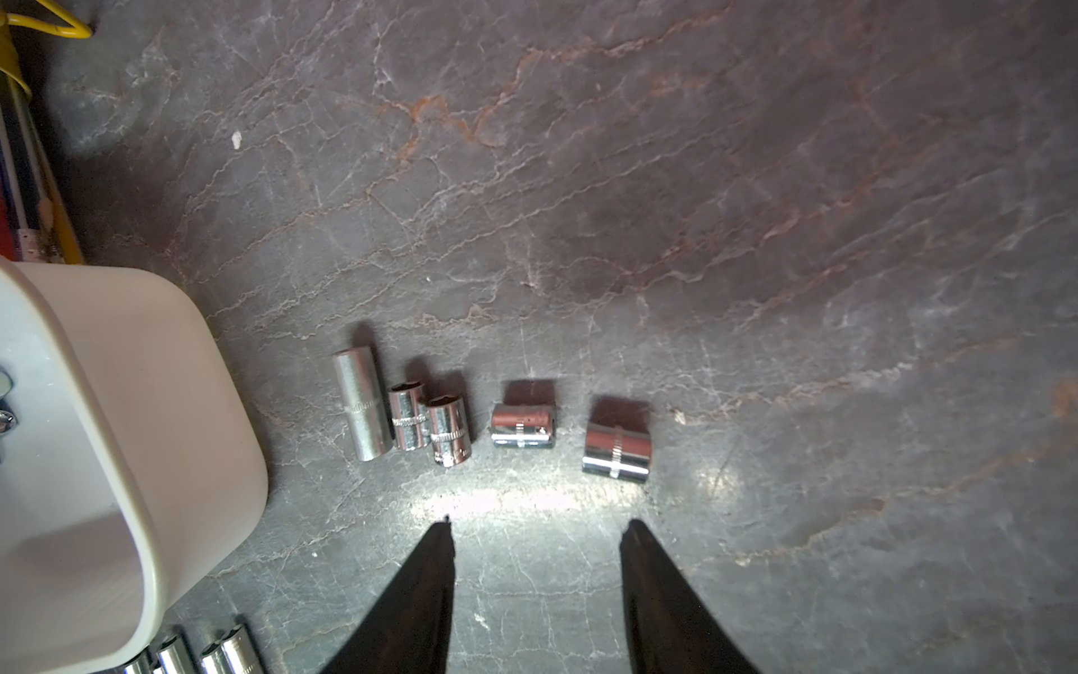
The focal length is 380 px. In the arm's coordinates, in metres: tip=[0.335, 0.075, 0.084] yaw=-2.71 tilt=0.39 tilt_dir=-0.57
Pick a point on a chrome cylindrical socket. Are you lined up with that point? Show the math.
Chrome cylindrical socket: at (353, 361)
Going straight down, the gripper lands at: (571, 431)
Gap right in the image ≈ -0.095 m
Gap up in the image ≈ 0.028 m
Image right, in the arm's axes = (cos(yaw), sin(yaw)) = (cos(-2.71), sin(-2.71)) = (-0.908, -0.418)
Image up, in the arm's axes = (-sin(yaw), cos(yaw)) = (0.418, -0.908)
Move = gap right * image right + gap up * image up = -0.095 * (-0.908, -0.418) + 0.028 * (0.418, -0.908) = (0.098, 0.014) m
Goal = tip + move = (0.335, 0.075) + (0.098, 0.014) = (0.433, 0.089) m
Distance to move = sqrt(0.098^2 + 0.014^2) = 0.099 m
Lined up (within 0.02 m)? 0.099 >= 0.02, so no
